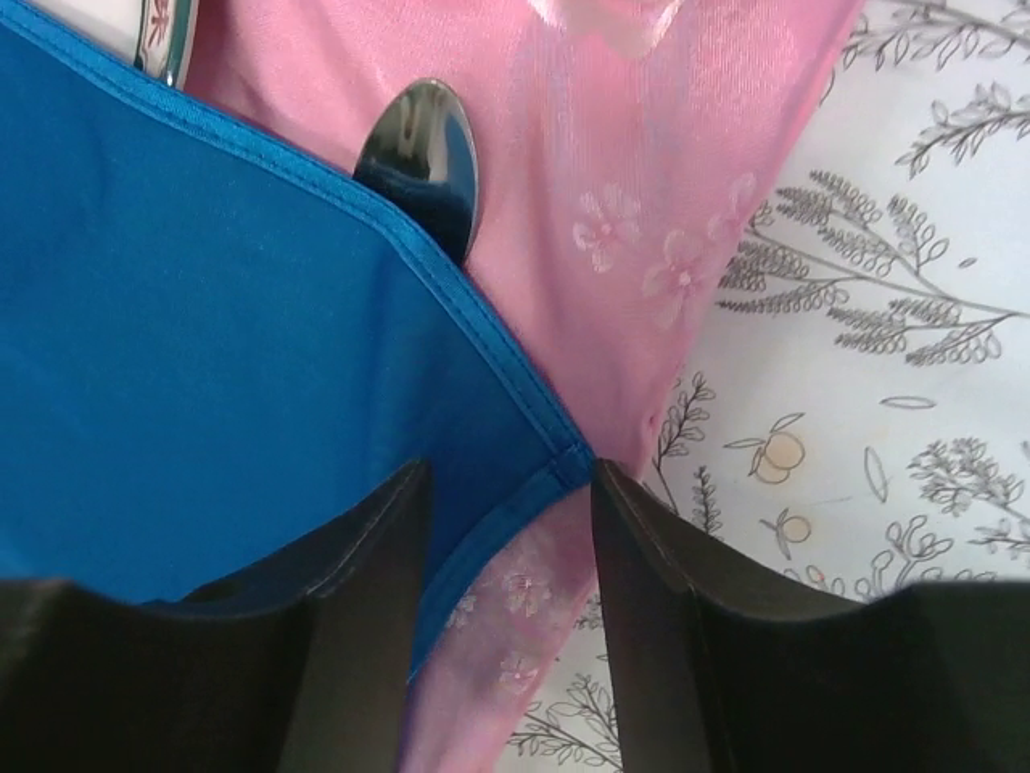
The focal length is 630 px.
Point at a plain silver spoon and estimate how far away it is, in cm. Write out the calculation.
Position in the image: (416, 160)
Edge pixels: (404, 210), (471, 130)
Span in the image = √((471 - 404)² + (210 - 130)²) = 104 px
Physical span ≈ 2.5 cm
Depth = focal length · physical span / span in the image = 630 · 2.5 / 104 = 15.1 cm
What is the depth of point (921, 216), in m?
0.14
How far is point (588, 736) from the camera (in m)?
0.18
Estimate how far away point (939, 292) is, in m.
0.14
